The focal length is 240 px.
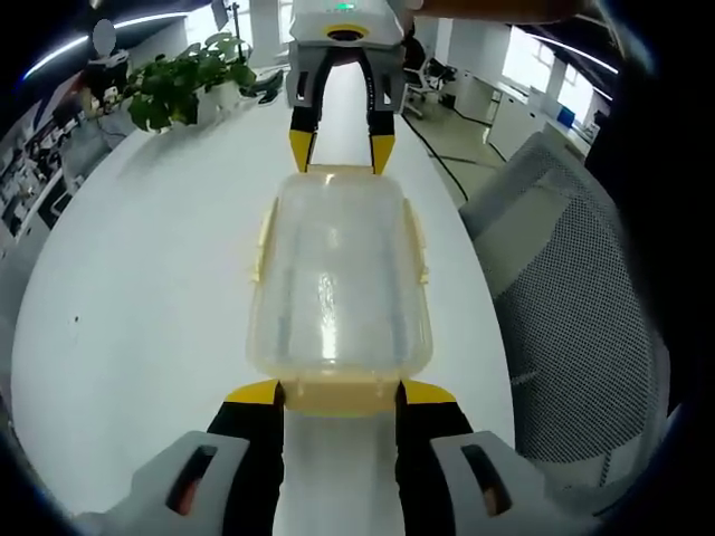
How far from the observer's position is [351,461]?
14.1 centimetres

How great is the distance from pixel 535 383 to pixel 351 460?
0.682 feet

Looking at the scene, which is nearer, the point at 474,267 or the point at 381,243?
the point at 381,243

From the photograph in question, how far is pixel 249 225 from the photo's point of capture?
0.27 metres

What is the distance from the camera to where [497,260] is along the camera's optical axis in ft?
0.89

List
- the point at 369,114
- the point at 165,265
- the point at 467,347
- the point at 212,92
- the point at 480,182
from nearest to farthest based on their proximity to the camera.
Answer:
the point at 369,114
the point at 467,347
the point at 165,265
the point at 212,92
the point at 480,182

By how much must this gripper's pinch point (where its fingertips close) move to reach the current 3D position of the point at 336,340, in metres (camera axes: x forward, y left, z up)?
(0.043, 0.007, 0.000)

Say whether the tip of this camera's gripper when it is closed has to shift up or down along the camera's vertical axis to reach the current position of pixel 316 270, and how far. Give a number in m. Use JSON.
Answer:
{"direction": "up", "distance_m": 0.050}

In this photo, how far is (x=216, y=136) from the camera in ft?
1.40

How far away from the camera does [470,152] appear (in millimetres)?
2107

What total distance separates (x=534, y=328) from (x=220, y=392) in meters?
0.33

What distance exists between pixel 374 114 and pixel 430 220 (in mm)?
162

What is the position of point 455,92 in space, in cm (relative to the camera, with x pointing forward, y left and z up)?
(280.2, -173.4, 294.6)

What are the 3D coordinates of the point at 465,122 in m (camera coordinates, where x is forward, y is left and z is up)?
(2.690, -1.694, 2.181)

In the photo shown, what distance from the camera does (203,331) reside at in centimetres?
19.4

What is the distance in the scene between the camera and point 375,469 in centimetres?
13.8

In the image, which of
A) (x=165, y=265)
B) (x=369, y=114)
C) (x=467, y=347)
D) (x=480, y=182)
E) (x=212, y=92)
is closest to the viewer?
(x=369, y=114)

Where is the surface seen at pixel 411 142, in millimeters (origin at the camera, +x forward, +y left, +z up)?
(414, -122, 256)

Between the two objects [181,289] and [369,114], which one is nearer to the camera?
[369,114]

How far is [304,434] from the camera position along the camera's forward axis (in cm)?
15.2

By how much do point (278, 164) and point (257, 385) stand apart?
0.34m

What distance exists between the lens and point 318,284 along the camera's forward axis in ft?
0.62

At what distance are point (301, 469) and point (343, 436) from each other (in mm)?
47

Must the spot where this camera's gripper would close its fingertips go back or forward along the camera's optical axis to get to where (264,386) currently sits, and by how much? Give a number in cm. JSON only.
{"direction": "back", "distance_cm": 3.0}

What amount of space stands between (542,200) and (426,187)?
0.17 metres

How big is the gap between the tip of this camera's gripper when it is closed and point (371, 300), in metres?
0.07
